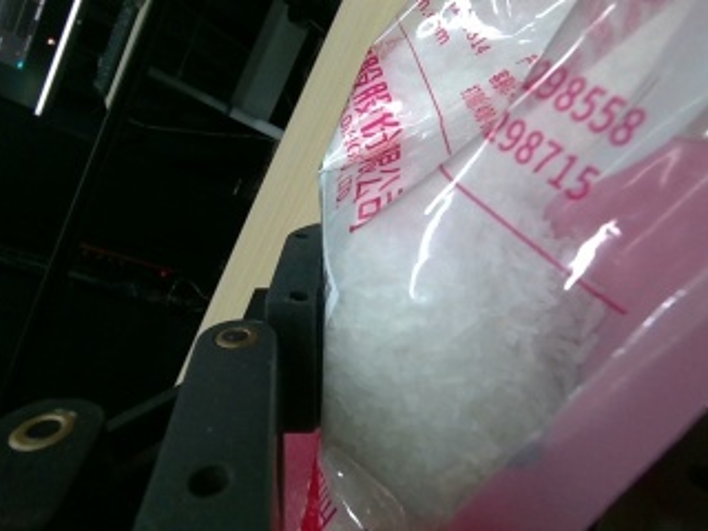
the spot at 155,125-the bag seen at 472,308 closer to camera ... bag seen at 472,308
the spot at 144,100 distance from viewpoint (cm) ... 160.5
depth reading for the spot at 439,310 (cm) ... 7.0
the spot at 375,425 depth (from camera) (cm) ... 7.3
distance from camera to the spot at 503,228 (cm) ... 6.9
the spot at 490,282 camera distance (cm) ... 6.8
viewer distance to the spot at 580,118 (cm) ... 6.6
